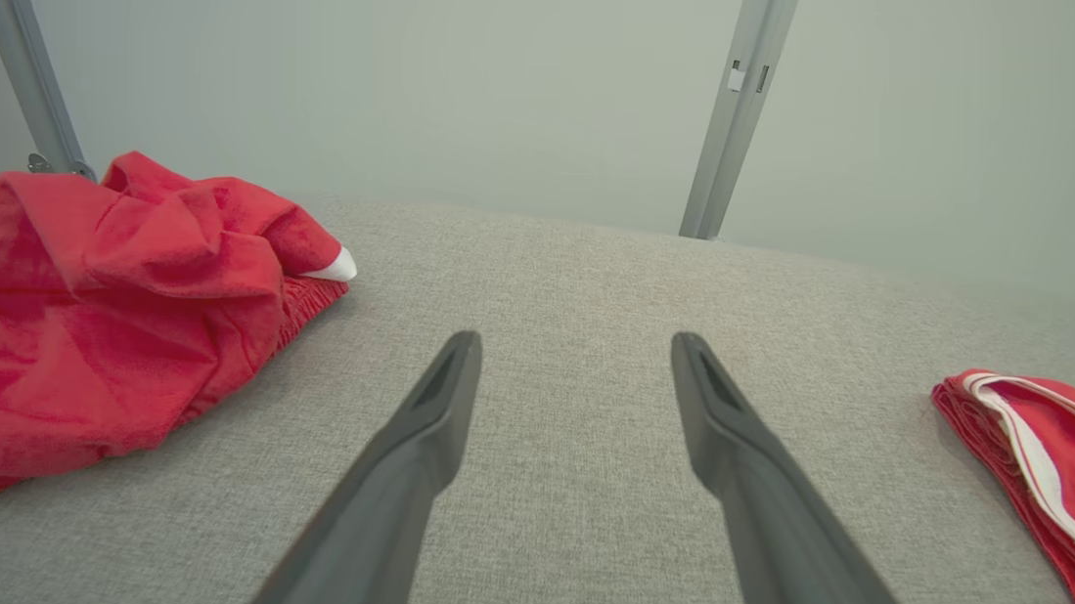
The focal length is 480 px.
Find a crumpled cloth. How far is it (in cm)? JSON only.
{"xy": [101, 307], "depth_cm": 16.9}
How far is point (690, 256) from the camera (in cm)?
42.2
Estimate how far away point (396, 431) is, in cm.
8.0
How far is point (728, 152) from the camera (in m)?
0.722
